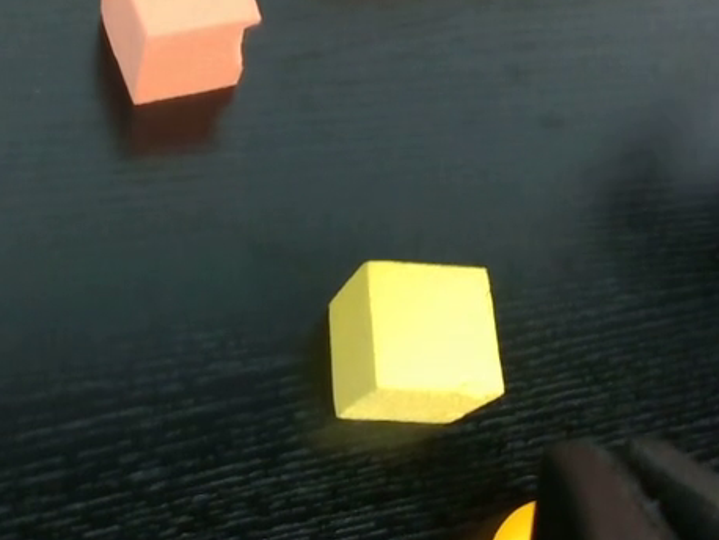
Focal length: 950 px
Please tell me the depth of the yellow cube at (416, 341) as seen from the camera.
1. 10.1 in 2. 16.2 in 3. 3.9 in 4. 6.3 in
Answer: 1
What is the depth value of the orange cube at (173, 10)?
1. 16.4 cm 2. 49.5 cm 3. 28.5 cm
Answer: 3
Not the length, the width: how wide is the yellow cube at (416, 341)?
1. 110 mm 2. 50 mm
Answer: 2
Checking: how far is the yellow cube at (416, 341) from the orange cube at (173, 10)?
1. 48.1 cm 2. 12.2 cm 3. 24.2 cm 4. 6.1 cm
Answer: 2
